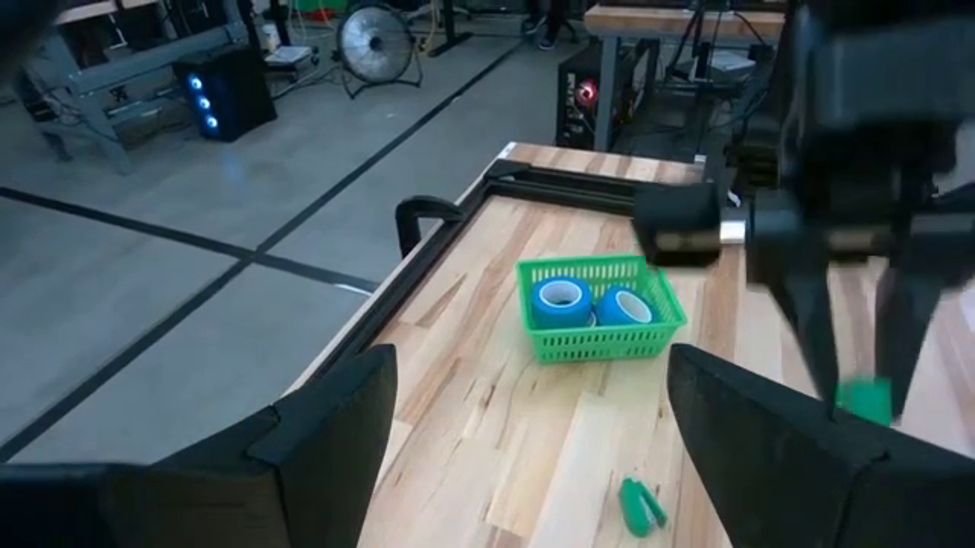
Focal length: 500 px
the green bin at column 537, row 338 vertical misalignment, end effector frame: down 6.1 inches
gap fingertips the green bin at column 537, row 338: 14.1 inches
